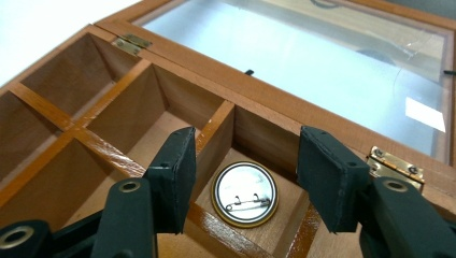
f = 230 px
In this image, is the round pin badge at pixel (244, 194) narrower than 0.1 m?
yes
